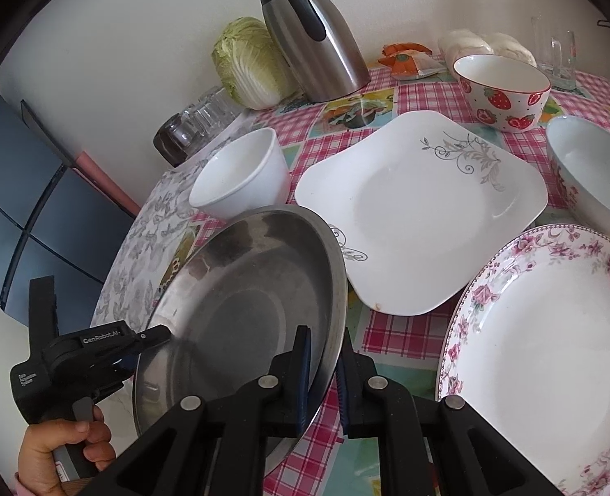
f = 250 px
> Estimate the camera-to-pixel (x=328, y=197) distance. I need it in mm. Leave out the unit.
215
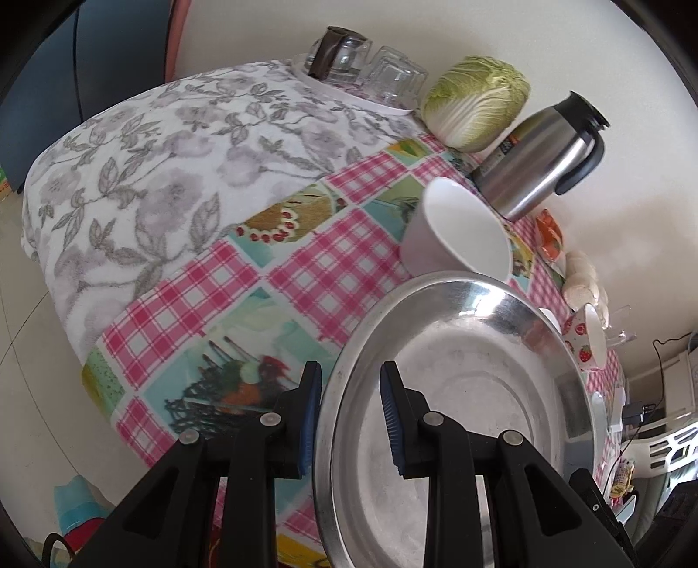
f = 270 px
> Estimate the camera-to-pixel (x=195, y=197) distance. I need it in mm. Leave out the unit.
193
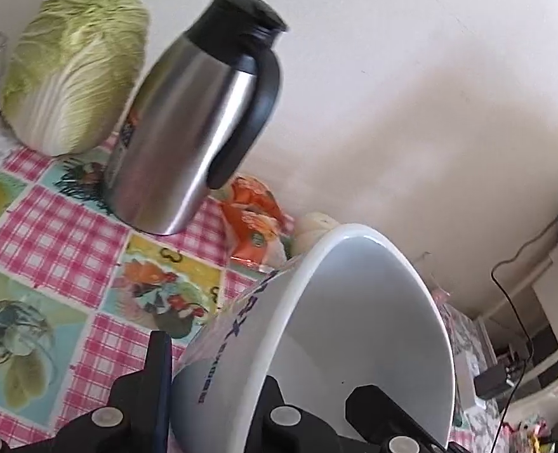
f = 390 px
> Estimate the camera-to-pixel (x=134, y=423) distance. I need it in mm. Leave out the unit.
70
